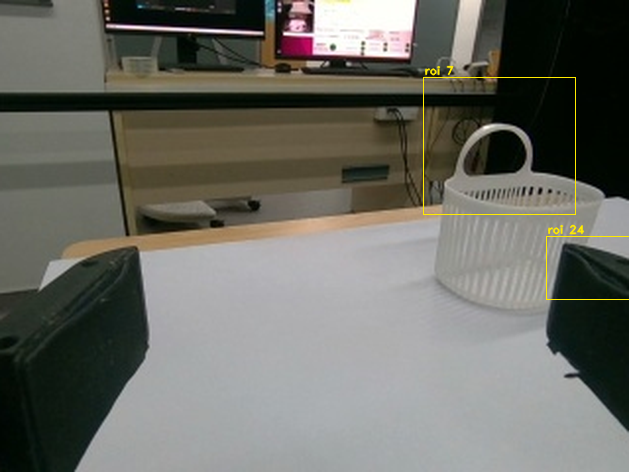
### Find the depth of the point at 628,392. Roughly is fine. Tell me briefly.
About 3 inches from the camera.

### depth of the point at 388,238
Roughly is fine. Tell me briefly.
I'd say 20 inches.

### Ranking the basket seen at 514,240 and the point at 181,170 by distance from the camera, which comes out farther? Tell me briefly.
Probably the point at 181,170.

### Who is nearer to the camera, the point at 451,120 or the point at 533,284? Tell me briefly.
The point at 533,284 is closer.

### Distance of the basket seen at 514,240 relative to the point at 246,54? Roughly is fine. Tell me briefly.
Around 69 inches, point to point.

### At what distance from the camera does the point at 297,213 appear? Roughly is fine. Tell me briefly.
It's about 89 inches away.

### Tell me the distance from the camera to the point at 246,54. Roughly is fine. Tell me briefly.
The depth is 73 inches.

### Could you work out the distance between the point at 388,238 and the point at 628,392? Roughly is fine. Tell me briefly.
Roughly 17 inches.

